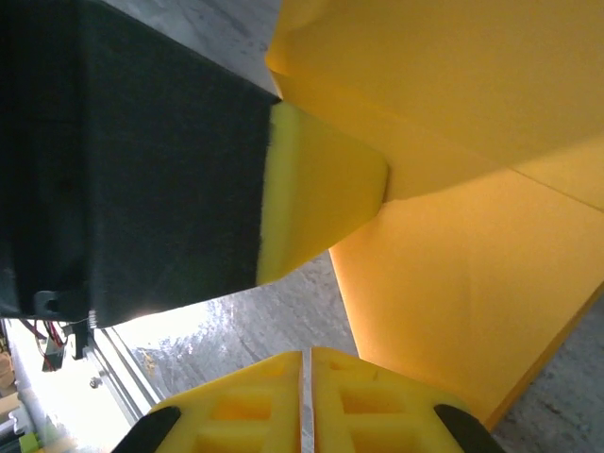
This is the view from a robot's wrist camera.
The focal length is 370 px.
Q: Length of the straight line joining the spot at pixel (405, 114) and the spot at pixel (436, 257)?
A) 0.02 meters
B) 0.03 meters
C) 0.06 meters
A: B) 0.03 meters
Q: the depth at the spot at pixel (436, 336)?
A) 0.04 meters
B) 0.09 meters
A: B) 0.09 meters
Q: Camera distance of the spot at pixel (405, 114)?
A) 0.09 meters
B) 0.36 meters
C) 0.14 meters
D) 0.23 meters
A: A) 0.09 meters
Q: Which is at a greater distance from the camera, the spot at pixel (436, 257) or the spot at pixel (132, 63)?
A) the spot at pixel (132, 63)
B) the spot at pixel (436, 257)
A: B) the spot at pixel (436, 257)
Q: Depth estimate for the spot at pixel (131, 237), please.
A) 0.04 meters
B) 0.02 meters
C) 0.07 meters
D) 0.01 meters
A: C) 0.07 meters
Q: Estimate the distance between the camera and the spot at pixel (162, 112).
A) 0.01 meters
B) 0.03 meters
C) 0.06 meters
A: C) 0.06 meters
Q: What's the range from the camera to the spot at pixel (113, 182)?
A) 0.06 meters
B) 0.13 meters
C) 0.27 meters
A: A) 0.06 meters
